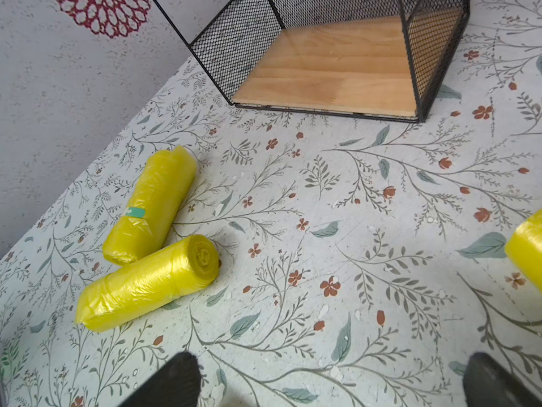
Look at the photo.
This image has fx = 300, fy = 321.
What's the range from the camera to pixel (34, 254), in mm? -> approx. 557 mm
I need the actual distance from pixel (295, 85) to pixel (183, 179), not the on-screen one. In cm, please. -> approx. 18.2 cm
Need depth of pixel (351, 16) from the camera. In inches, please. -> approx. 17.4 in
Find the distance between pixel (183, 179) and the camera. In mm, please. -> approx. 406 mm
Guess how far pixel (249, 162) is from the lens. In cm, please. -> approx. 38.9 cm
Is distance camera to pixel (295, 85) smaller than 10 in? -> no
